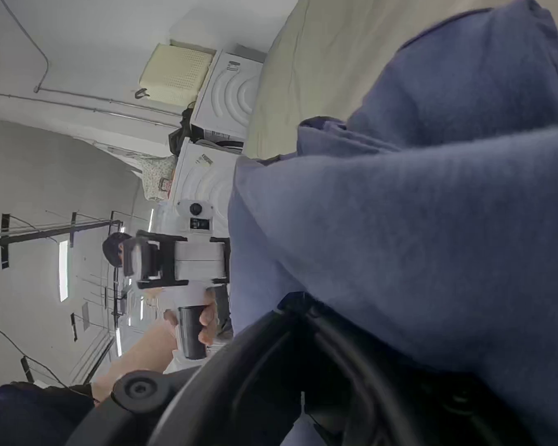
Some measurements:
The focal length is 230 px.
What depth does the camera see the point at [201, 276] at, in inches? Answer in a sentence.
The distance from the camera to the point at [201, 276] comes out to 8.3 inches.

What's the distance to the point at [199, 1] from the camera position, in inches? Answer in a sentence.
From where the picture was taken, the point at [199, 1] is about 34.5 inches away.

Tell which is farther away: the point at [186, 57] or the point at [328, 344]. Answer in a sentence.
Measured from the camera, the farther of the point at [186, 57] and the point at [328, 344] is the point at [186, 57].

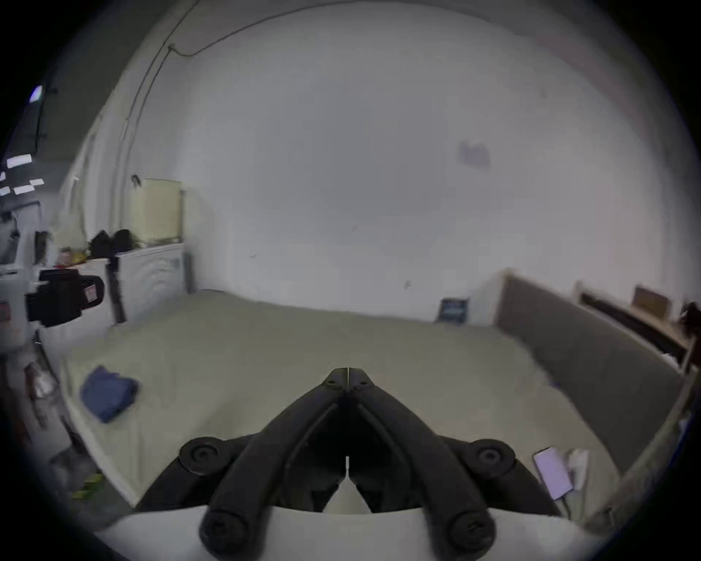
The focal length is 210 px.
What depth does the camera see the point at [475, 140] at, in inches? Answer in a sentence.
The distance from the camera to the point at [475, 140] comes out to 35.4 inches.

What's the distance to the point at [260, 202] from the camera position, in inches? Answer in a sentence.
From where the picture was taken, the point at [260, 202] is about 46.0 inches away.

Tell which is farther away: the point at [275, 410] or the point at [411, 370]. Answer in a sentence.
Measured from the camera, the farther of the point at [275, 410] and the point at [411, 370] is the point at [411, 370].

